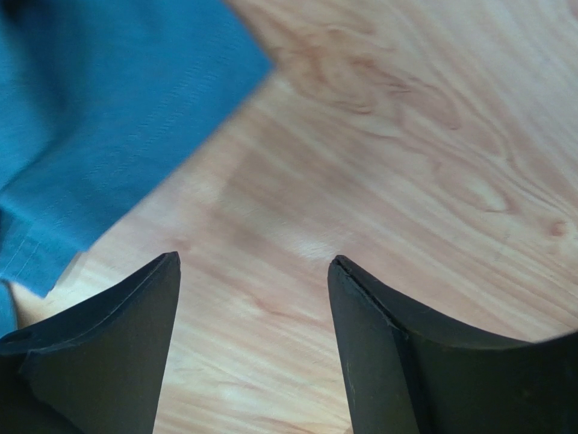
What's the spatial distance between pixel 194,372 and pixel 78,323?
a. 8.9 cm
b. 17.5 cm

b

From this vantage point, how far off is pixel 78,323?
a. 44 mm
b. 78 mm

b

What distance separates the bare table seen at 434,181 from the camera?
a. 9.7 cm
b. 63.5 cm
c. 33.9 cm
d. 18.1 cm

d

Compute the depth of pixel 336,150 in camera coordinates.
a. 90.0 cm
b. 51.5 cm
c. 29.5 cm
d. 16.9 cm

d

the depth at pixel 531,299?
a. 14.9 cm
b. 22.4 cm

b

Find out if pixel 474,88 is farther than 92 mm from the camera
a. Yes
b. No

a

